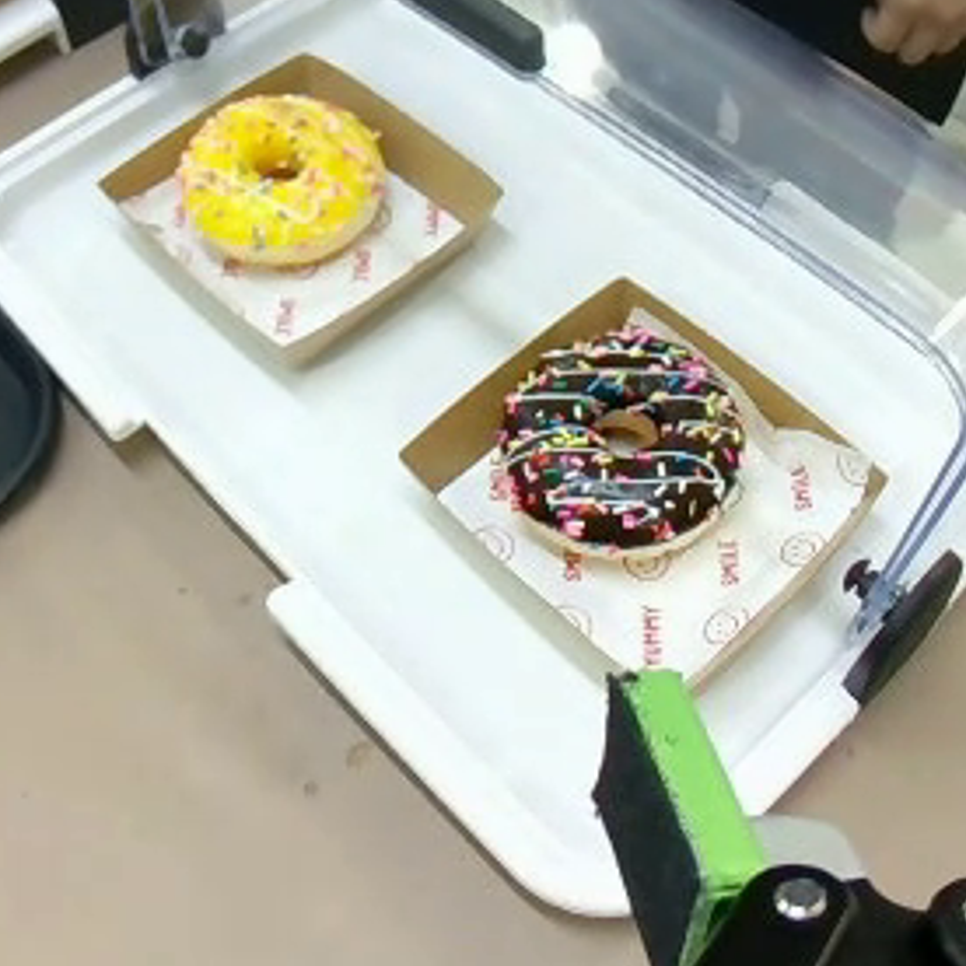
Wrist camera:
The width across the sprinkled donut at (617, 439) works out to 9.1 centimetres.
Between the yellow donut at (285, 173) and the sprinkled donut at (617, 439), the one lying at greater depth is the yellow donut.
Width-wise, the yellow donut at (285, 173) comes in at 9.1 centimetres.
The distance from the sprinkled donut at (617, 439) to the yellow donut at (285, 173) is 20.4 centimetres.
